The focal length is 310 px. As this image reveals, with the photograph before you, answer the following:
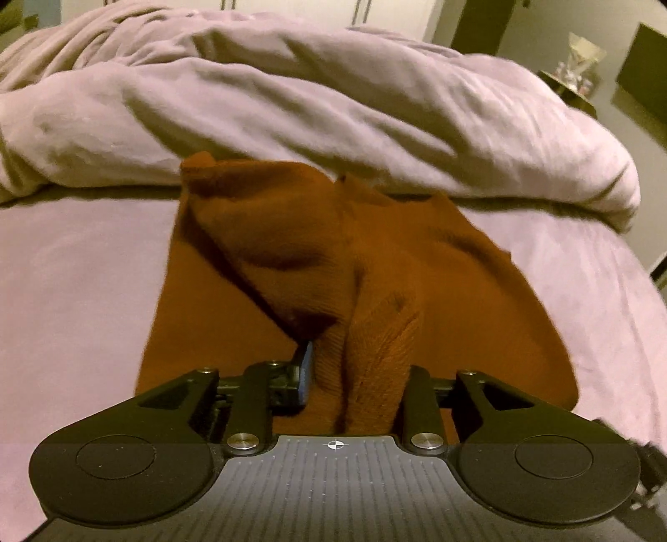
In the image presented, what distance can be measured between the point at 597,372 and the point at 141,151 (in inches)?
20.01

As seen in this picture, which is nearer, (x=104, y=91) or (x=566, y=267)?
(x=104, y=91)

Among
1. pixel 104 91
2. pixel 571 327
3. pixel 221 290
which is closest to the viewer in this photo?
pixel 221 290

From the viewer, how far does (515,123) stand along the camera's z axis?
0.28 meters

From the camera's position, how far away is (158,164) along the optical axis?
250 mm

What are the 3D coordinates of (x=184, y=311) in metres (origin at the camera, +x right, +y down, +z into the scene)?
(-0.085, 0.017, 0.164)

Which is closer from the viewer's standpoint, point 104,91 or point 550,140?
point 104,91

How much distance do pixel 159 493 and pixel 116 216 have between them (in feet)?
0.95

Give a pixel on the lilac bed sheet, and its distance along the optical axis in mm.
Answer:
[75, 292], 192 mm

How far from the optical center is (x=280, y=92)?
10.28 inches

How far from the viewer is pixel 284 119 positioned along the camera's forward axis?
267 mm

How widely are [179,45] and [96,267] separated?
28.9 centimetres

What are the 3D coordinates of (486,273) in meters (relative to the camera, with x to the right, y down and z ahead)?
(0.119, -0.005, 0.232)

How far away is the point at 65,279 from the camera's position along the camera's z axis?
196mm

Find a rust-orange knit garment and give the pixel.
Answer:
(271, 249)

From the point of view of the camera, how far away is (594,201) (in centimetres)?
39.0

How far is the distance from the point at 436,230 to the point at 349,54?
0.20 metres

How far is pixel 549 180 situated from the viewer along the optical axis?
0.34 m

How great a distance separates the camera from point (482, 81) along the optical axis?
0.29m
